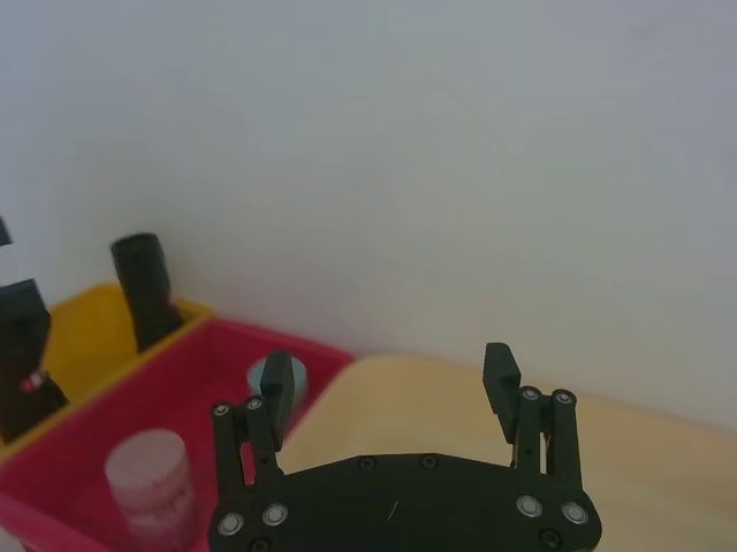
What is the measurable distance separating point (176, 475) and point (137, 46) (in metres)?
0.38

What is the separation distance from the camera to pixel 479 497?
10.5 cm

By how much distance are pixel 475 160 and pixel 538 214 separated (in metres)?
0.06

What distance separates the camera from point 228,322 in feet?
1.61

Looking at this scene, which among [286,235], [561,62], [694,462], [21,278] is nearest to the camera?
[561,62]

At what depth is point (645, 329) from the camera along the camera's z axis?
1.083 feet

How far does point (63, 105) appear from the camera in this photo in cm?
47.9

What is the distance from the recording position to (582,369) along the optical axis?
36.5cm

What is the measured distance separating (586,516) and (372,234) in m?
0.32

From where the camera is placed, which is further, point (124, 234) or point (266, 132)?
point (124, 234)

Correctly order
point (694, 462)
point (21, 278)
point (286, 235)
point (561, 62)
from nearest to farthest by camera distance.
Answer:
point (561, 62) → point (694, 462) → point (286, 235) → point (21, 278)

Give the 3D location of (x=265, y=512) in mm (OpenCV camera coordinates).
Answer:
(-24, 55, 104)

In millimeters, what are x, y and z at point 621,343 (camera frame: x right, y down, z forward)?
(191, 51, 343)

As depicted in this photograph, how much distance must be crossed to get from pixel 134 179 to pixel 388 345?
12.81 inches

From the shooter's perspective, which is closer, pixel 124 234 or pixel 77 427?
pixel 77 427

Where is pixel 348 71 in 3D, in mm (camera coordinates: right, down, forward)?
(-17, -159, 350)

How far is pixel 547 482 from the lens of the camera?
108 millimetres

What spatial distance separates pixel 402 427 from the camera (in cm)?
43.6

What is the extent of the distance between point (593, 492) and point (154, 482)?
328 millimetres

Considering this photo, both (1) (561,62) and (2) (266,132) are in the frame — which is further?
(2) (266,132)

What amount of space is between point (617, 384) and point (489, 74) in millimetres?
258

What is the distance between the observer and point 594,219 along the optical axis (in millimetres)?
315

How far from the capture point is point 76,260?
1.896 feet
